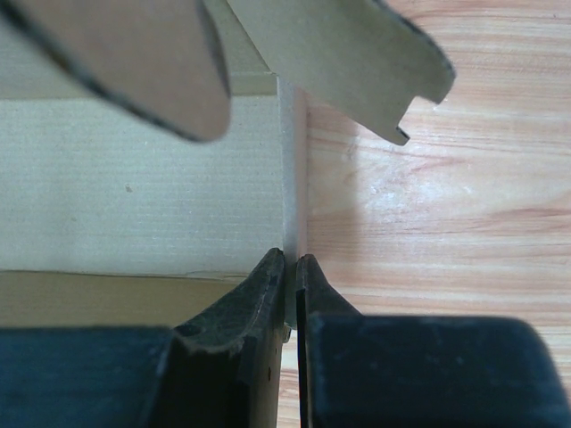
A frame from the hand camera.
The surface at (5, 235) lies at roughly 210 millimeters from the camera.
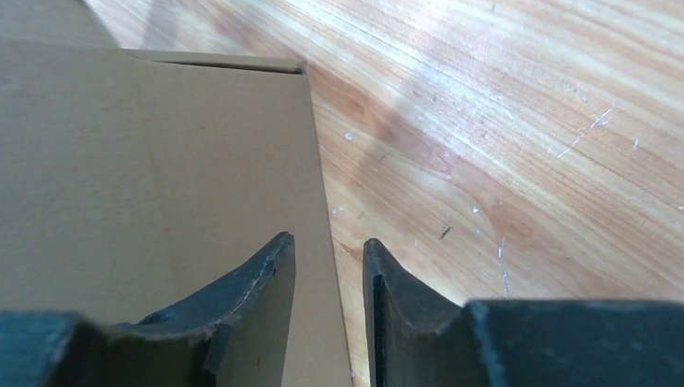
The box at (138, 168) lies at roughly 131 millimeters from the camera.
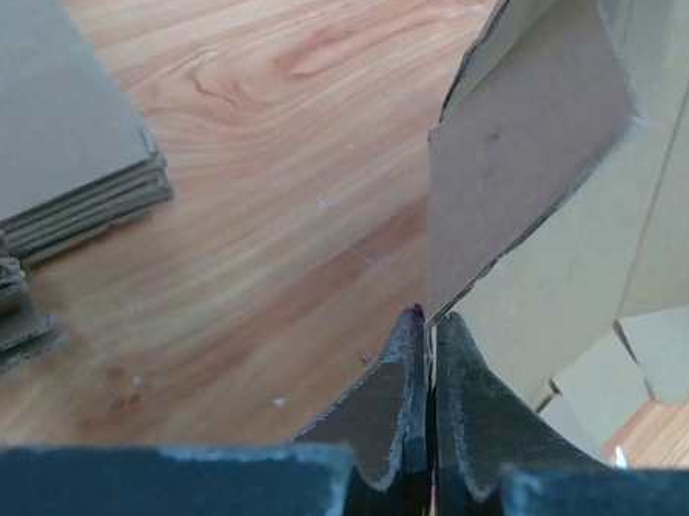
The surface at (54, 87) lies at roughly 246 millimeters from the camera.
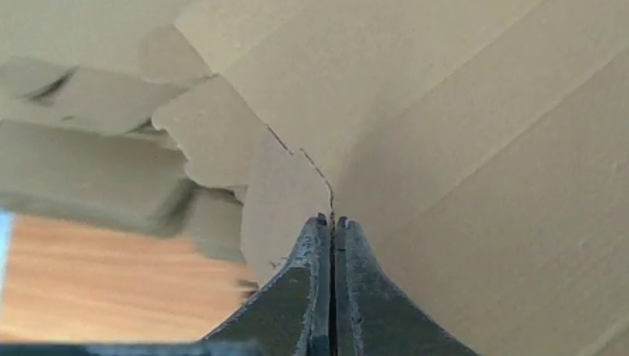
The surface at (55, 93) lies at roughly 389 millimeters from the camera.
